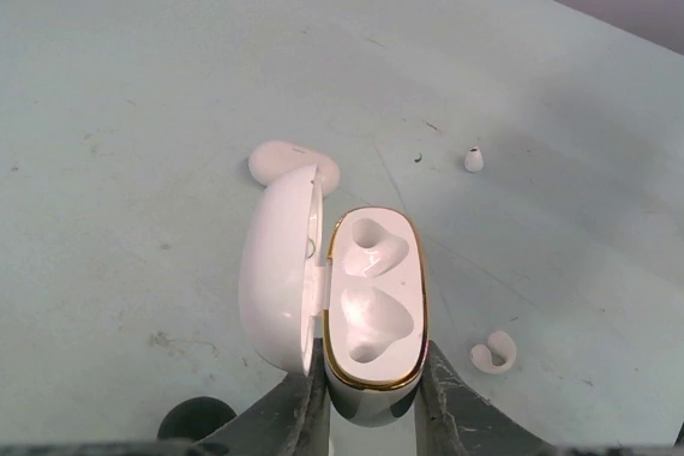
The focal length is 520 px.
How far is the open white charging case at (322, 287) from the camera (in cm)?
10.9
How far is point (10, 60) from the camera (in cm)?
44.0
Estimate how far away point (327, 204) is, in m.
0.376
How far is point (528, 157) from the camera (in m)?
0.435
